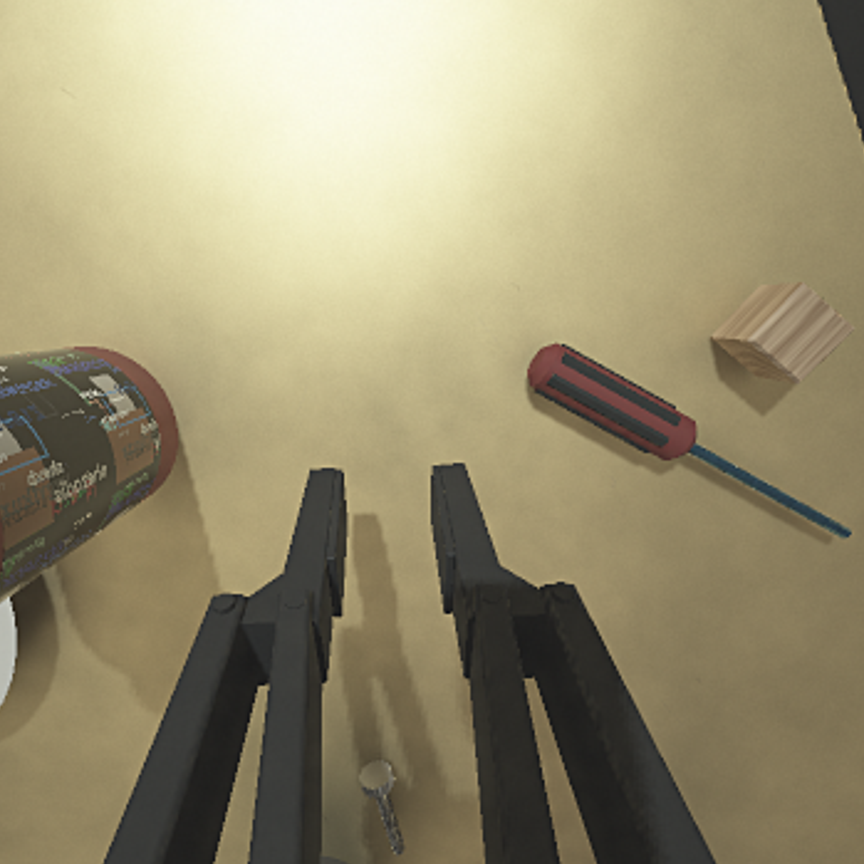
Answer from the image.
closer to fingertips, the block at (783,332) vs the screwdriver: The screwdriver.
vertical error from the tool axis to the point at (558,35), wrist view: Up 122 millimeters.
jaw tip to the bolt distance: 142 millimeters.
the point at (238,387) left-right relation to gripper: Left.
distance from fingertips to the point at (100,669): 168 millimeters.
